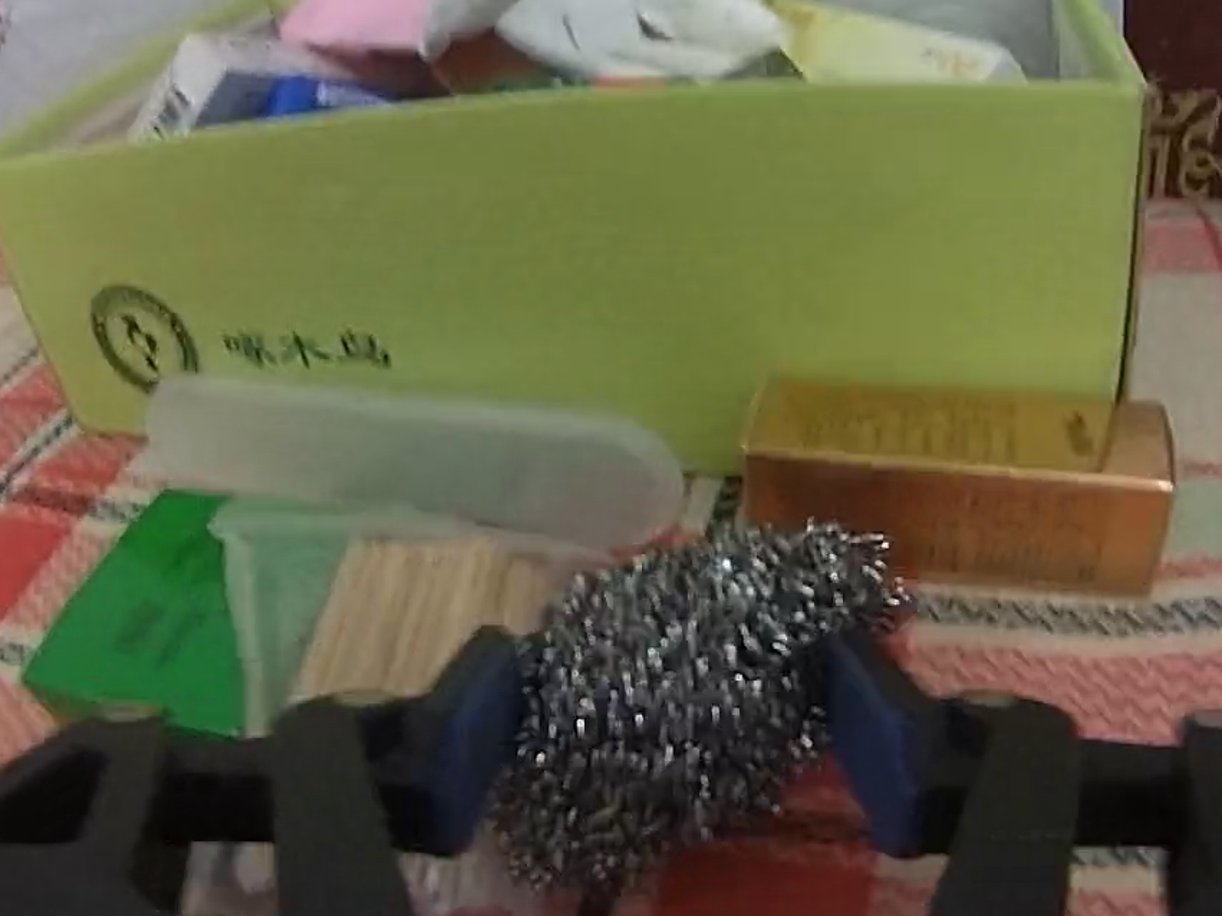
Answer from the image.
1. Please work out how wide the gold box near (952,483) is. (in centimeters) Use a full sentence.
The physical width of the gold box near (952,483) comes out to 3.7 centimeters.
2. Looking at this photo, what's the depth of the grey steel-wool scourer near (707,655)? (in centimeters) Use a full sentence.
The grey steel-wool scourer near (707,655) lies at roughly 13.4 centimeters from the camera.
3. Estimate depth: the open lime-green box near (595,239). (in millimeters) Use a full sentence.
The open lime-green box near (595,239) sits 203 millimeters from the camera.
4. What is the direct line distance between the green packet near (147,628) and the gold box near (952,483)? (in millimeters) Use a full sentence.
From the green packet near (147,628) to the gold box near (952,483) it is 155 millimeters.
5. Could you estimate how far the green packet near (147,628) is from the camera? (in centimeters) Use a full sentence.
In camera coordinates, the green packet near (147,628) has a depth of 18.6 centimeters.
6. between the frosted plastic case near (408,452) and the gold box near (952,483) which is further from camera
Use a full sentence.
From the camera's viewpoint, the farther of the frosted plastic case near (408,452) and the gold box near (952,483) is the frosted plastic case.
